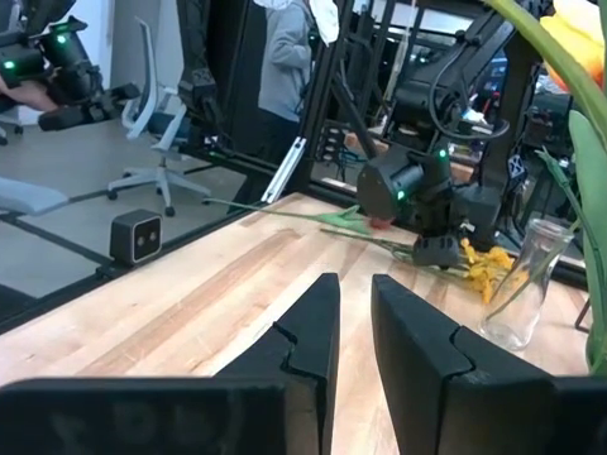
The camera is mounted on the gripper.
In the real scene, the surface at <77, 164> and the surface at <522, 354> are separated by 3.198 m, point to point.
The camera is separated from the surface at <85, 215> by 2.352 m.
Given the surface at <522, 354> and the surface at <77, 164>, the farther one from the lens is the surface at <77, 164>.
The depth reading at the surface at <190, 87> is 0.833 m.
